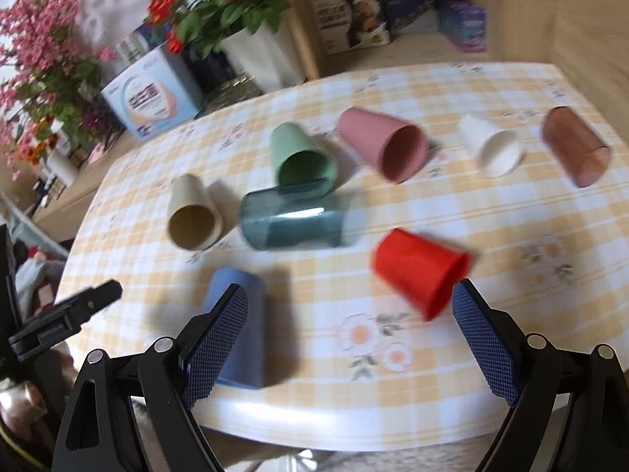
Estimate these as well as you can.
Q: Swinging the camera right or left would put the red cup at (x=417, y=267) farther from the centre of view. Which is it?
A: Left.
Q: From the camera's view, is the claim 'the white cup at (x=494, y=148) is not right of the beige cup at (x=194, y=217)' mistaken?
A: Yes.
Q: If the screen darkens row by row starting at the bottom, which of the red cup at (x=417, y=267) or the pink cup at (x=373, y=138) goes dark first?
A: The red cup.
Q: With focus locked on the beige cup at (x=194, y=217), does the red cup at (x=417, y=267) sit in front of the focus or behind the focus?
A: In front of the focus.
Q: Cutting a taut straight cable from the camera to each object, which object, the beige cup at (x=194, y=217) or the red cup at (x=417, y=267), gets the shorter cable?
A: The red cup.
